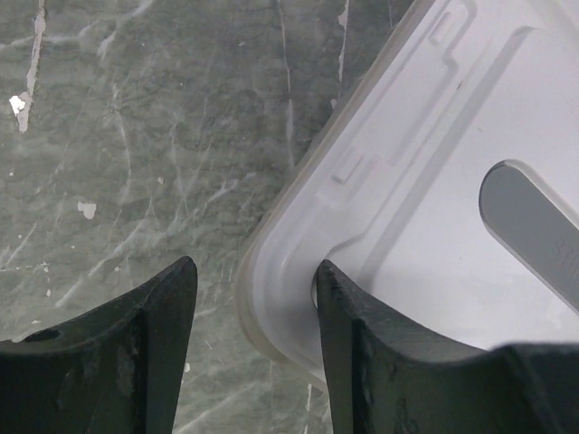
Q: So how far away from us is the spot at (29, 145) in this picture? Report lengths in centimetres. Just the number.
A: 25.2
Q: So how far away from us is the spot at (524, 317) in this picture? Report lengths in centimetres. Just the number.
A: 17.7
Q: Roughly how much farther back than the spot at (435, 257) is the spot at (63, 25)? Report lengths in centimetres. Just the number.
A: 9.7
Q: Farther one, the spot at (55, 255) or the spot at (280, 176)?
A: spot at (280, 176)
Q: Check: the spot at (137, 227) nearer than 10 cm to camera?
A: No
